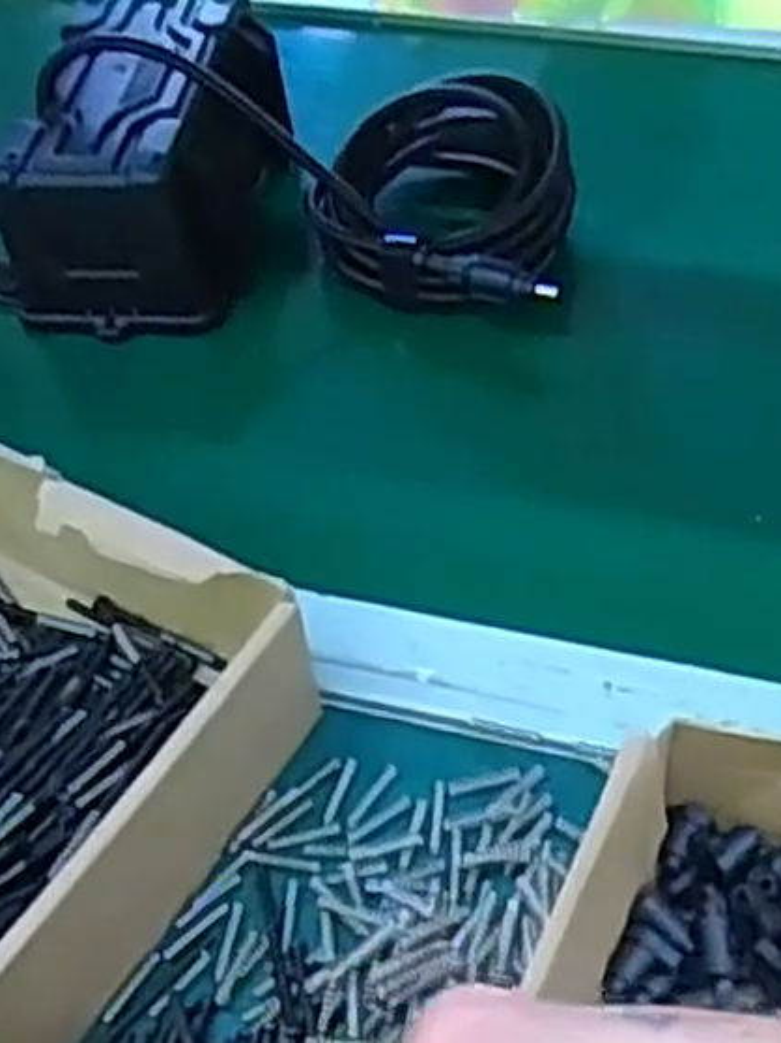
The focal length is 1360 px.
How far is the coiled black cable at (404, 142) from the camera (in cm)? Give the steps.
Opposite edges: (306, 191), (576, 189)
True size ≈ 12.3 cm
Size in the image = √((576 - 306)² + (191 - 189)²) = 270 px
Depth = focal length × true size / size in the image = 1360 × 12.3 / 270 = 62.0 cm
